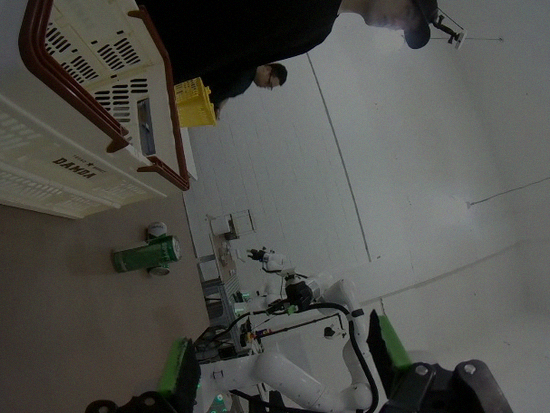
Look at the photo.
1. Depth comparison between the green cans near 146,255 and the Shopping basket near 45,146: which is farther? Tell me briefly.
The green cans.
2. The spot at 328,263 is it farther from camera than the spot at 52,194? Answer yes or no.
Yes.
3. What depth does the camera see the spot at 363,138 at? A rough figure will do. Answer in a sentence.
It's roughly 4.3 metres from the lens.
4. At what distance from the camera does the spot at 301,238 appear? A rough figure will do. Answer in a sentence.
That's 4.2 metres.
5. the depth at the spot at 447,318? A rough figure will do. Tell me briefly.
Around 3.9 metres.
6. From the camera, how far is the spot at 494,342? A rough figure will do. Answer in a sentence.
The spot at 494,342 sits about 3.5 metres away.
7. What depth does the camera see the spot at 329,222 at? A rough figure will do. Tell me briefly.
Somewhere near 4.2 metres.
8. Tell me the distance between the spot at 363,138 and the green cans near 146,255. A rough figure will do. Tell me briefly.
Roughly 4.1 metres in a straight line.
